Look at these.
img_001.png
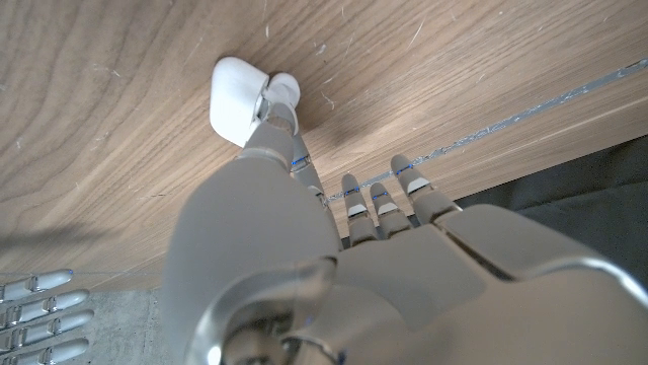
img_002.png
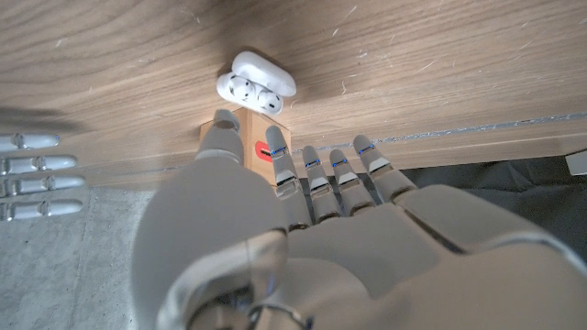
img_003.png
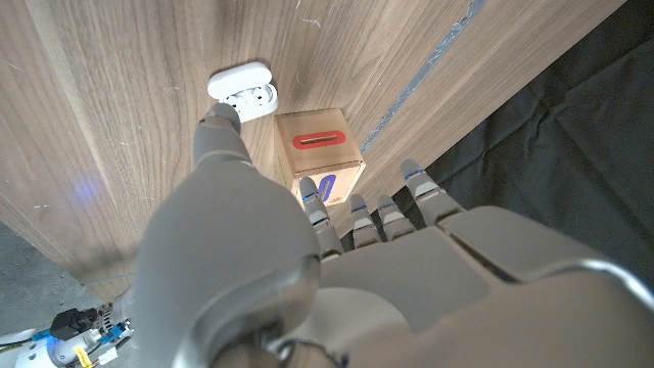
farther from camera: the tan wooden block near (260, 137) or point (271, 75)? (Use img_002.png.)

Looks like the tan wooden block near (260, 137).

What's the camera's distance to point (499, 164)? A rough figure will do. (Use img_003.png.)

46 cm from the camera.

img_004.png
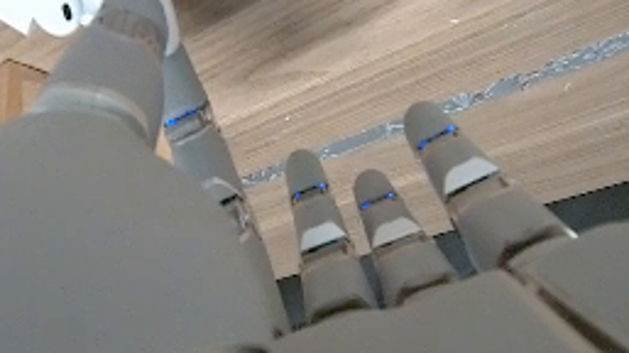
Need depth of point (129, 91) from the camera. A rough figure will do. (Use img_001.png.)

14 cm.

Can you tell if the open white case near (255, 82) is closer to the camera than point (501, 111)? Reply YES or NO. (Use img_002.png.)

YES

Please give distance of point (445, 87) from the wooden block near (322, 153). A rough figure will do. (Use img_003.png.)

About 22 cm.

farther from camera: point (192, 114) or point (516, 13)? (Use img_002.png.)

Point (192, 114), it's more distant.

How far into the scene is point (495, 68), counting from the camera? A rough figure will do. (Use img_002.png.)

Roughly 18 cm.

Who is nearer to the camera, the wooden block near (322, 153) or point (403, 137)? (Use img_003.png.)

It looks like the wooden block near (322, 153) is nearer.

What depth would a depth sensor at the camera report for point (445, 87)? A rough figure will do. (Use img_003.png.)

Roughly 34 cm from the viewpoint.

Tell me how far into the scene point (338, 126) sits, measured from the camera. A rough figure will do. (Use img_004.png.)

Depth: 31 cm.

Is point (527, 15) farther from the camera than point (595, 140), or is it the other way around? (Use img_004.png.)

Point (595, 140) is further.

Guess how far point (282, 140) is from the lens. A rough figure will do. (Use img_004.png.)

Maybe 31 cm.

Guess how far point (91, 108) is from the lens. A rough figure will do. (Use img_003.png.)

Depth: 20 cm.

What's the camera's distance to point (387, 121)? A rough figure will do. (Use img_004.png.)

Maybe 32 cm.

